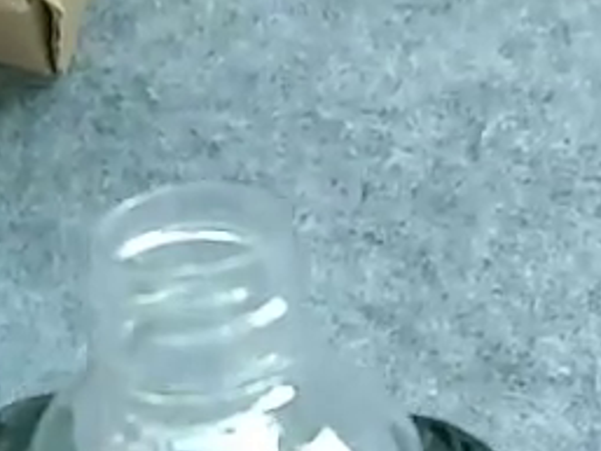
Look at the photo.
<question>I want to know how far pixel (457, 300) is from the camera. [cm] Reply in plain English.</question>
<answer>It's about 23.4 centimeters away.</answer>
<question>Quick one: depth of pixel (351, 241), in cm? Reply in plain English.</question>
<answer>Somewhere near 23.3 centimeters.</answer>
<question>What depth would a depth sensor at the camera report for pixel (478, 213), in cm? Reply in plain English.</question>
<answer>Close to 23.8 centimeters.</answer>
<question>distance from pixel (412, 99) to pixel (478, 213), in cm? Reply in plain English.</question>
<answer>The distance is about 3.0 centimeters.</answer>
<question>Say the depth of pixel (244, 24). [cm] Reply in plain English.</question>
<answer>I'd say 23.9 centimeters.</answer>
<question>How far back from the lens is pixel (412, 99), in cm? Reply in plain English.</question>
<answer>About 24.1 centimeters from the camera.</answer>
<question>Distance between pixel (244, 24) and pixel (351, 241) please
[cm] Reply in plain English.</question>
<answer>About 5.5 centimeters apart.</answer>
